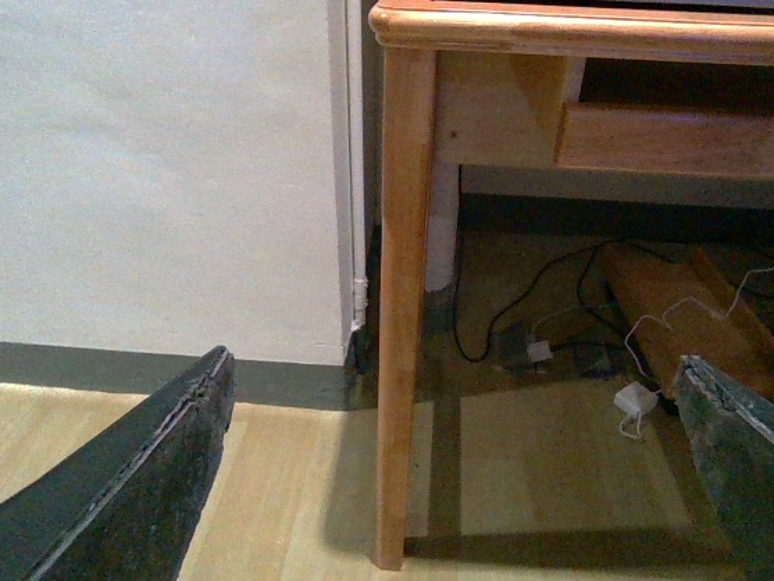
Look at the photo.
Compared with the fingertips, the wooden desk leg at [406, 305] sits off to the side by 0.7cm left.
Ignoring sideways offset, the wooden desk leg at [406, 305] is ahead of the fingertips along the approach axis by 35.4cm.
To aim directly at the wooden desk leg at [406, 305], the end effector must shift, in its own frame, down.
